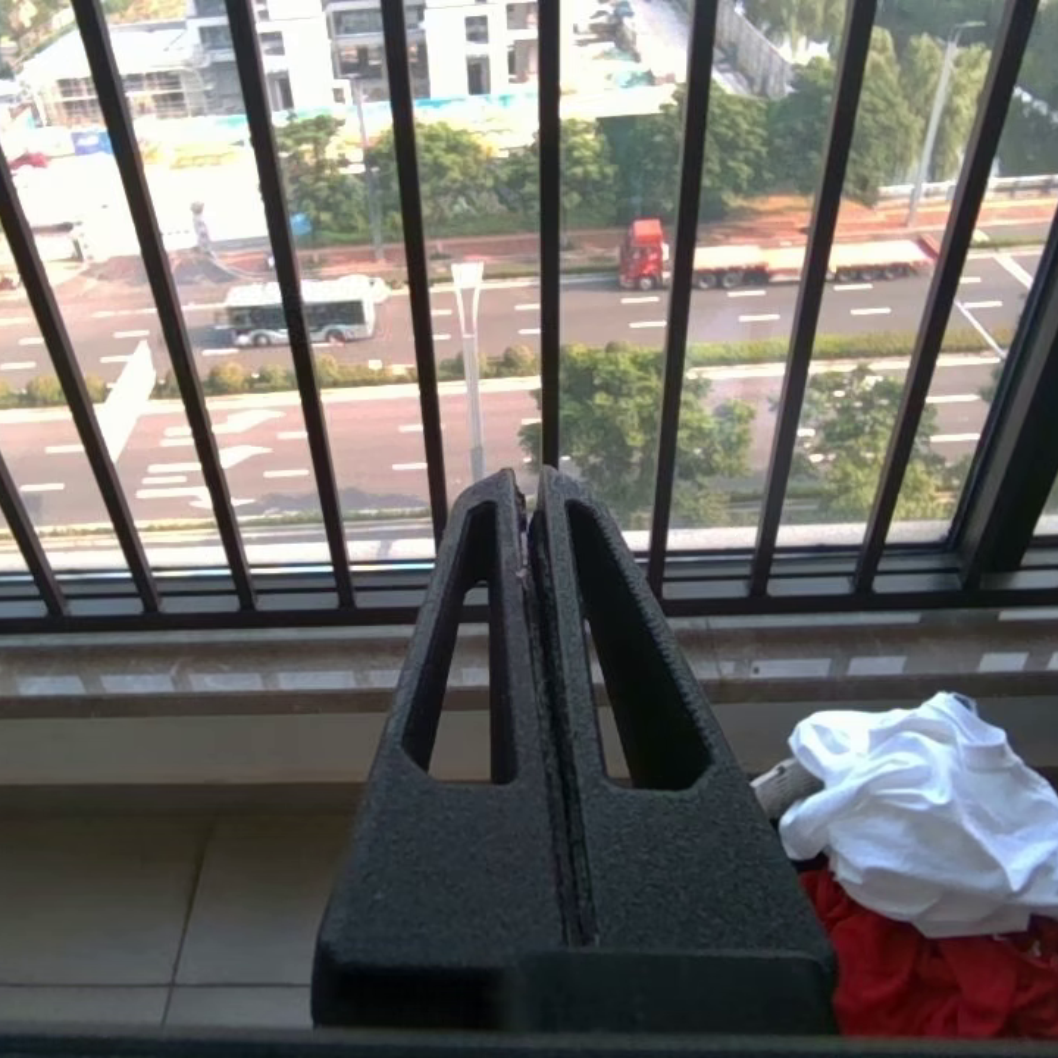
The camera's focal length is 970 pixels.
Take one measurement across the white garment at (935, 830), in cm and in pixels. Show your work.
Physical size ≈ 22.4 cm
Edge pixels: (926, 701), (944, 937)
Apparent size = √((944 - 926)² + (937 - 701)²) = 237 px
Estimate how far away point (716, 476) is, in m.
1.100
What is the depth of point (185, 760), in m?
1.299
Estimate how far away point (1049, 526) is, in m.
1.150
